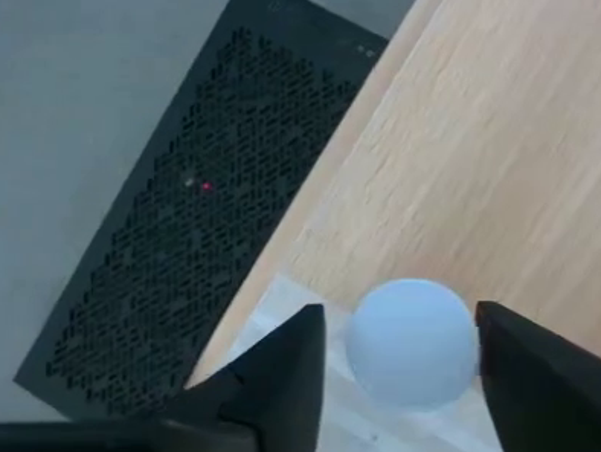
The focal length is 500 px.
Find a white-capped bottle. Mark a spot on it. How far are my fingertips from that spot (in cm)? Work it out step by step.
Where the fingertips would meet: at (400, 326), depth ≈ 11.0 cm
White-capped bottle: at (412, 341), depth ≈ 9.3 cm
Ahead = object depth - fingertip depth = 9.3 - 11.0 = -1.7 cm
Right of the fingertips ≈ 0.1 cm
Down from the fingertips ≈ 0.0 cm
Distance = sqrt(ahead^2 + right^2 + down^2) = sqrt((-1.7)^2 + 0.1^2 + 0.0^2) = 1.7 cm
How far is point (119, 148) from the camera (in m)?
1.208
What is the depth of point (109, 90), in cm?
122.3
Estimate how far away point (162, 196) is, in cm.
60.6
